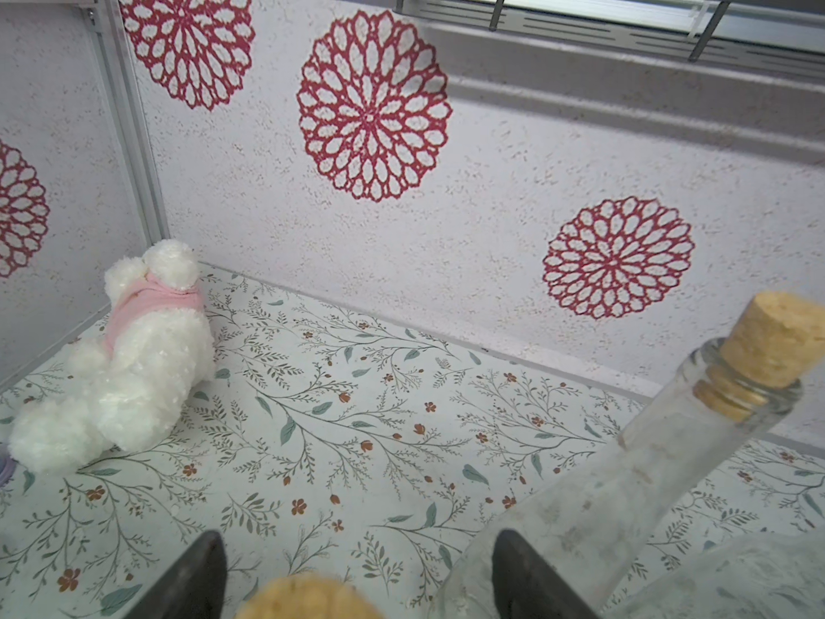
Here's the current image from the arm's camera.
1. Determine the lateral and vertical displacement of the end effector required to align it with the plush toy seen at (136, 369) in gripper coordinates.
Aligning the claw with the plush toy seen at (136, 369) in the gripper's frame takes 209 mm left and 98 mm down.
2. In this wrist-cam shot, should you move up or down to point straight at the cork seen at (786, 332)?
Direction: up.
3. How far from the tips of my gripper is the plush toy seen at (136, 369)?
It measures 330 mm.
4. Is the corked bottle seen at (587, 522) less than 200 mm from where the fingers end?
Yes
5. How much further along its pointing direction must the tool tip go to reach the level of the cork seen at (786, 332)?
37 mm.
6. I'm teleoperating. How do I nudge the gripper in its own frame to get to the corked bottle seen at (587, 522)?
Shift 107 mm right, 69 mm down and 61 mm forward.
